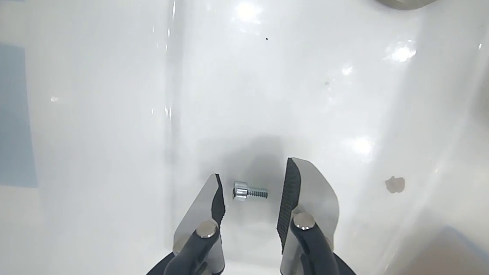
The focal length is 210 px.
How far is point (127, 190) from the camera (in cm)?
14.4
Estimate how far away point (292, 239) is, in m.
0.082
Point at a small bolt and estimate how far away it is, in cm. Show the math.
Location: (243, 191)
Opposite edges: (233, 190), (267, 194)
Size in the image = √((267 − 233)² + (194 − 190)²) = 34 px
Physical size ≈ 2.3 cm
Distance = focal length × physical size ÷ size in the image = 210 × 2.3 ÷ 34 = 14.2 cm
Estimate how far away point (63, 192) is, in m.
0.147
